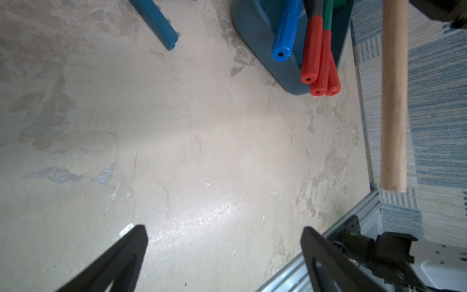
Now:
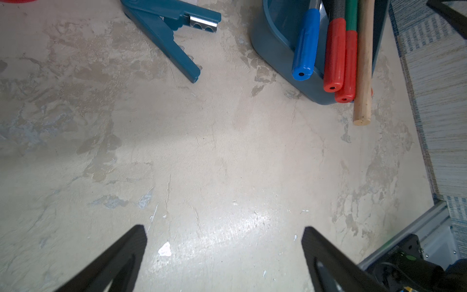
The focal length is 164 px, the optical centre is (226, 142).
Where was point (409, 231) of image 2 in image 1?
[352, 213]
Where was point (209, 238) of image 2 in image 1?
[179, 218]
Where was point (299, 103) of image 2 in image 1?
[274, 91]
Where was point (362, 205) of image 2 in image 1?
[320, 190]
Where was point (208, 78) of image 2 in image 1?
[185, 48]
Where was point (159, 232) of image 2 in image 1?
[121, 212]
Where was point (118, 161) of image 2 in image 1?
[70, 126]
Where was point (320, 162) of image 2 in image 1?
[289, 149]
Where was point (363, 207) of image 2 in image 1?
[320, 192]
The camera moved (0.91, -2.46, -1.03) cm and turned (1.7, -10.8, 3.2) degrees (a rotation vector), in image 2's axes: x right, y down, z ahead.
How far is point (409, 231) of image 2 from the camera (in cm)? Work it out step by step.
In image 1: (352, 213)
Lens distortion: small, but non-square pixels can throw off triangulation
Estimated depth ≈ 42.3 cm
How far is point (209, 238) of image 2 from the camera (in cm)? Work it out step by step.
In image 1: (179, 218)
Lens distortion: small, but non-square pixels can throw off triangulation
Estimated depth ≈ 24.2 cm
